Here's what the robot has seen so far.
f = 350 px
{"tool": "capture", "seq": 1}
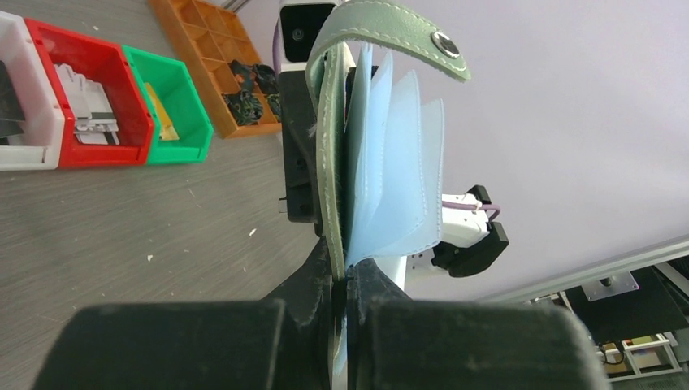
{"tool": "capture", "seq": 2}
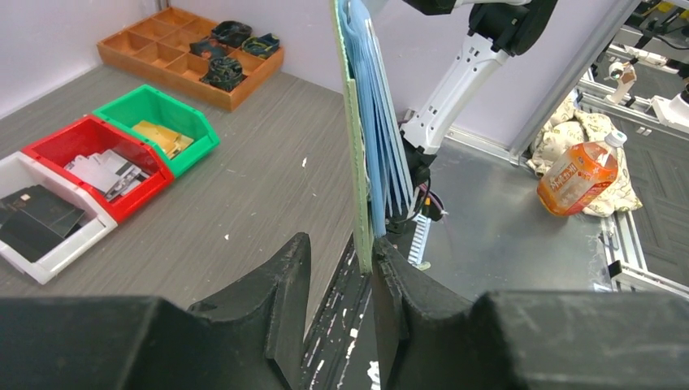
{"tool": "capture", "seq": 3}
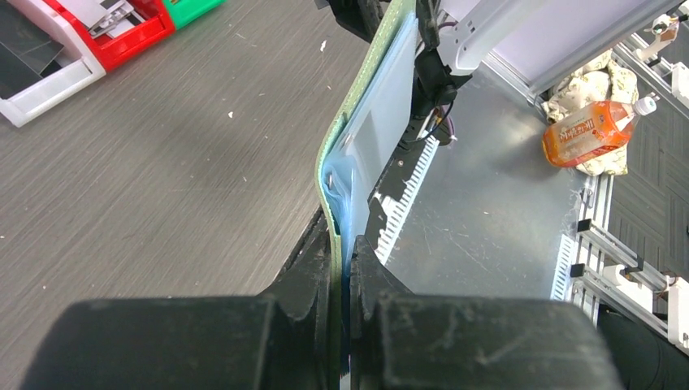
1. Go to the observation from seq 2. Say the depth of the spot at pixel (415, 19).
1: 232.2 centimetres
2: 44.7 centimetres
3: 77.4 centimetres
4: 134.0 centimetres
3
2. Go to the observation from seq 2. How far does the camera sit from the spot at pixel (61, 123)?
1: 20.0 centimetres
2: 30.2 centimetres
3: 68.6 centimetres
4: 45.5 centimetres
3
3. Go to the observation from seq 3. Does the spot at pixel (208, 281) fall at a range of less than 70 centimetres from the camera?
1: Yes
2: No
1
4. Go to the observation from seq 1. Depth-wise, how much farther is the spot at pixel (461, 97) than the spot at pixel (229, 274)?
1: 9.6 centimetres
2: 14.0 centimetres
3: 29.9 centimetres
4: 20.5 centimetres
4
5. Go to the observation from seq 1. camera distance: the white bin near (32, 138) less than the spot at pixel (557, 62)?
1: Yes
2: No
1
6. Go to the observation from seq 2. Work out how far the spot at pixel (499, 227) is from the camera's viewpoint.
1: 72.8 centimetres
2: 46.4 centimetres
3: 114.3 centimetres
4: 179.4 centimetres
1
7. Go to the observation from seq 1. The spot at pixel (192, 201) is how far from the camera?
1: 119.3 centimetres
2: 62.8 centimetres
2
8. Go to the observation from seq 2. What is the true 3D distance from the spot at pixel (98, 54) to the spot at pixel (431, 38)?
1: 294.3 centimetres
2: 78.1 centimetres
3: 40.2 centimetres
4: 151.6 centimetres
2
